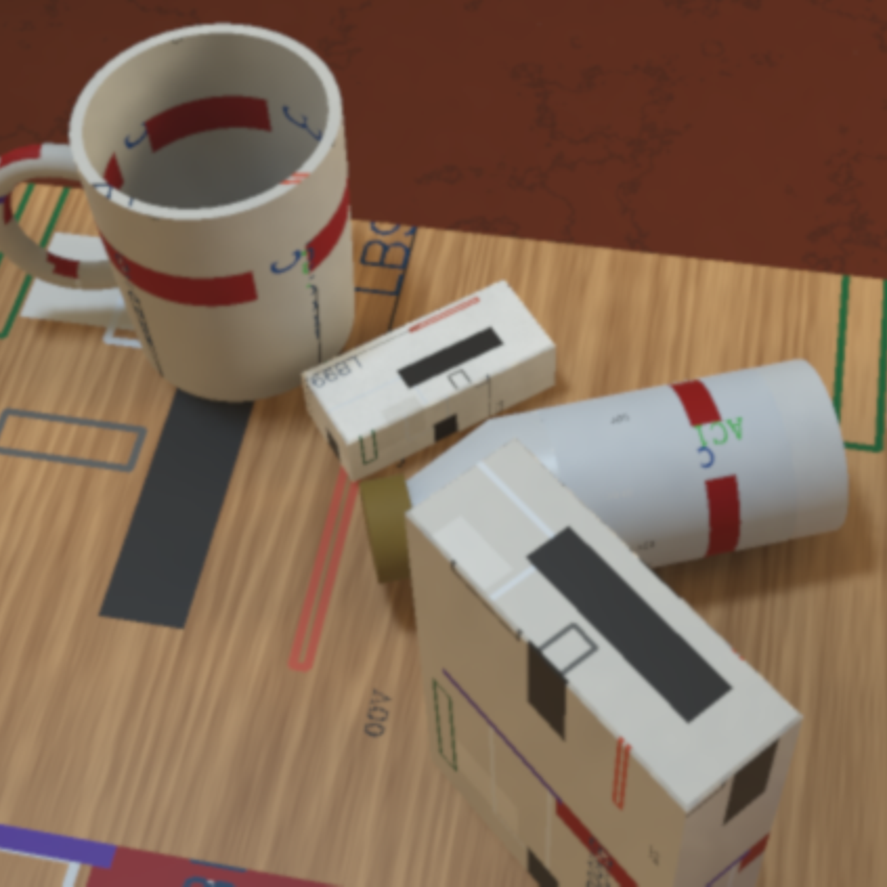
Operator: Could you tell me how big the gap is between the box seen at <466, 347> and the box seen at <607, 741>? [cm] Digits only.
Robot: 8.8
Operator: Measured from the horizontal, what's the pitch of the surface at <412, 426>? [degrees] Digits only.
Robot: 89
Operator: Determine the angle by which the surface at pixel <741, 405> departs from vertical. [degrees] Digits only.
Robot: 86
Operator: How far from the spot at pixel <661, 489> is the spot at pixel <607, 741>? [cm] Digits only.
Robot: 13.9
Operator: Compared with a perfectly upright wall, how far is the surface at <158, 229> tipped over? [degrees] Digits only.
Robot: 1
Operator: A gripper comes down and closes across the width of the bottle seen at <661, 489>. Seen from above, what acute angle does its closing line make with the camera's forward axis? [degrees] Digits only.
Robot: 12
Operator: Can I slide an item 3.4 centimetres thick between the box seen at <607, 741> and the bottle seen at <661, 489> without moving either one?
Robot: Nope
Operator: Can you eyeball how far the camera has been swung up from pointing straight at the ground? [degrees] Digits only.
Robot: 35
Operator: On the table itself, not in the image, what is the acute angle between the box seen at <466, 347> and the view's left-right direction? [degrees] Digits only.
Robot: 29
